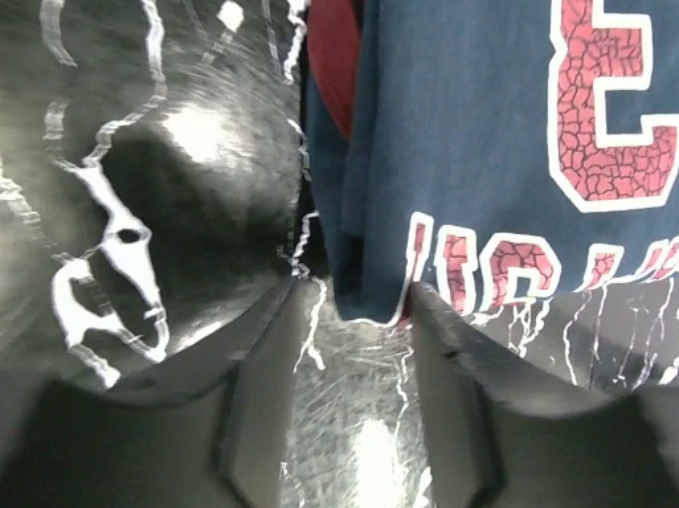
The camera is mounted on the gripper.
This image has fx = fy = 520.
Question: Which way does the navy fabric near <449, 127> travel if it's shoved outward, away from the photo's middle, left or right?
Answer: right

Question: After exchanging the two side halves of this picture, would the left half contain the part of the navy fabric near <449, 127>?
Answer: yes

